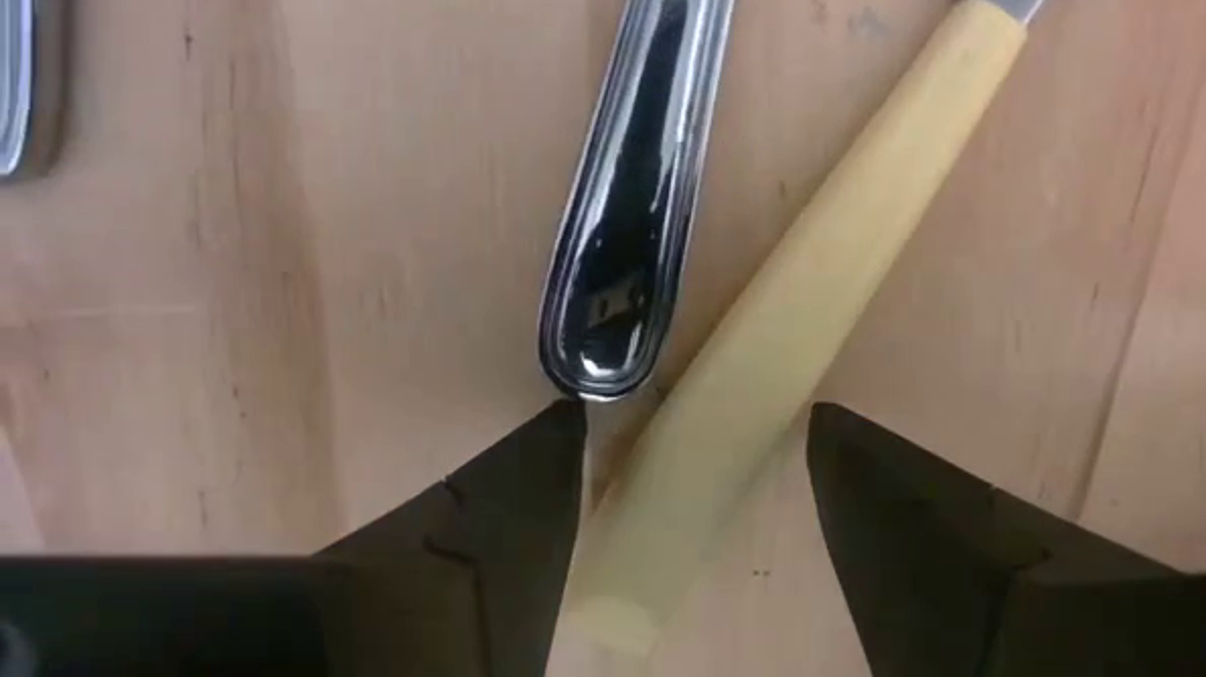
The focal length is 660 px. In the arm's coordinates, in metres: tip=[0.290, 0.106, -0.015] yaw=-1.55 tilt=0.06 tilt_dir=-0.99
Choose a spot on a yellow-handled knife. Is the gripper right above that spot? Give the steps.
Yellow-handled knife: pixel (781, 323)
Spot straight below the gripper: (706, 426)
Gap right in the image: about 0.011 m
Gap up in the image: about 0.019 m
Image right, in the arm's axes = (cos(yaw), sin(yaw)) = (cos(-1.55), sin(-1.55)) = (0.021, -1.000)
Image up, in the arm's axes = (-sin(yaw), cos(yaw)) = (1.000, 0.021)
Move = gap right * image right + gap up * image up = 0.011 * (0.021, -1.000) + 0.019 * (1.000, 0.021) = (0.019, -0.011) m
Target = tip + move = (0.290, 0.106) + (0.019, -0.011) = (0.309, 0.095) m
Length of the move = sqrt(0.019^2 + (-0.011)^2) = 0.022 m
Lined up (within 0.02 m)? 0.022 >= 0.02, so no
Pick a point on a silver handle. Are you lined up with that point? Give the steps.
Silver handle: pixel (633, 232)
Spot straight below the gripper: (706, 426)
Gap right in the image: about -0.011 m
Gap up in the image: about 0.033 m
Image right, in the arm's axes = (cos(yaw), sin(yaw)) = (cos(-1.55), sin(-1.55)) = (0.021, -1.000)
Image up, in the arm's axes = (-sin(yaw), cos(yaw)) = (1.000, 0.021)
Move = gap right * image right + gap up * image up = -0.011 * (0.021, -1.000) + 0.033 * (1.000, 0.021) = (0.033, 0.012) m
Target = tip + move = (0.290, 0.106) + (0.033, 0.012) = (0.323, 0.118) m
Length of the move = sqrt(0.033^2 + 0.012^2) = 0.035 m
Lined up (within 0.02 m)? 0.035 >= 0.02, so no
